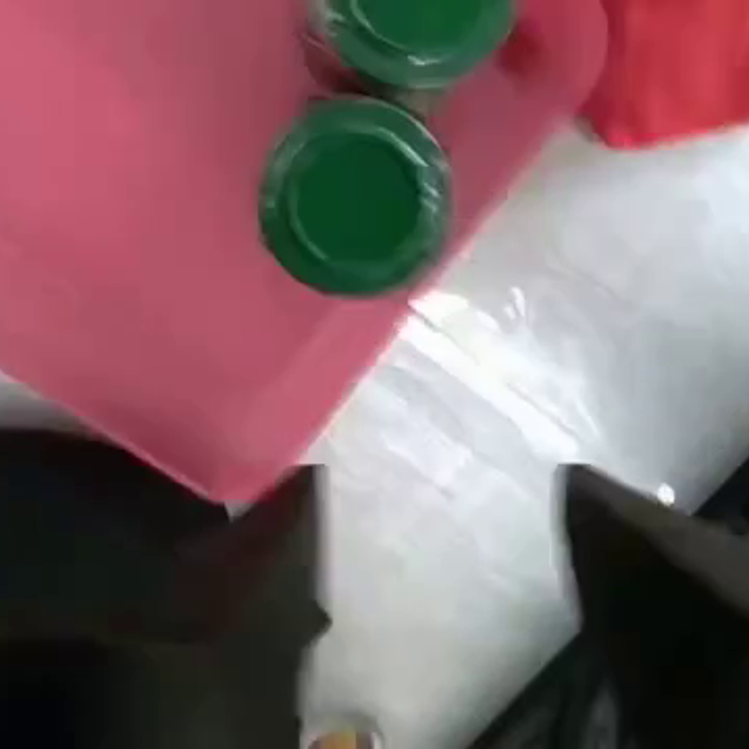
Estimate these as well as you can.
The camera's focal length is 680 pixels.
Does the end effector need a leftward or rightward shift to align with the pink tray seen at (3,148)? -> From what I can see, left.
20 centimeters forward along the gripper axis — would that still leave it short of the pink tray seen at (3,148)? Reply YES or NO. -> NO.
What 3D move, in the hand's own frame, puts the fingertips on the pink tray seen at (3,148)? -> Move the gripper 14.7 centimeters to the left, 4.7 centimeters up and 16.0 centimeters forward.
